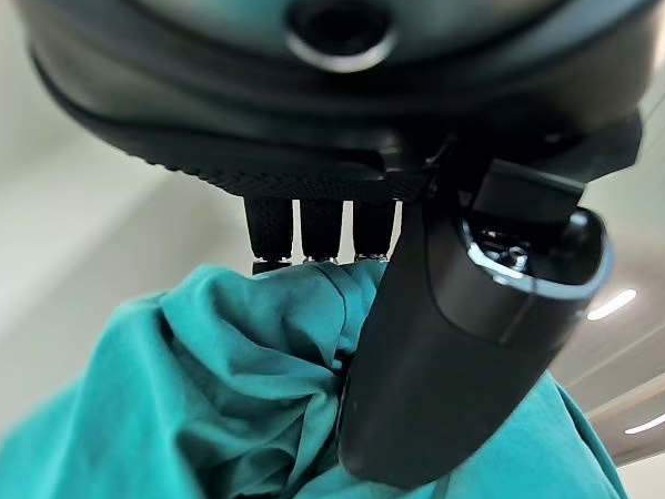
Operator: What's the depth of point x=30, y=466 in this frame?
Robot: The camera is 8.9 cm from point x=30, y=466.
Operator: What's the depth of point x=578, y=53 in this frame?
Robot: The camera is 4.8 cm from point x=578, y=53.
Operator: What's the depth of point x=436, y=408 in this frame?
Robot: The camera is 7.1 cm from point x=436, y=408.
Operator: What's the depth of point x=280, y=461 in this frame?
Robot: The camera is 8.9 cm from point x=280, y=461.
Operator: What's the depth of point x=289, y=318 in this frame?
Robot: The camera is 9.6 cm from point x=289, y=318.
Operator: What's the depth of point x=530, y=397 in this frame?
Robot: The camera is 10.9 cm from point x=530, y=397.
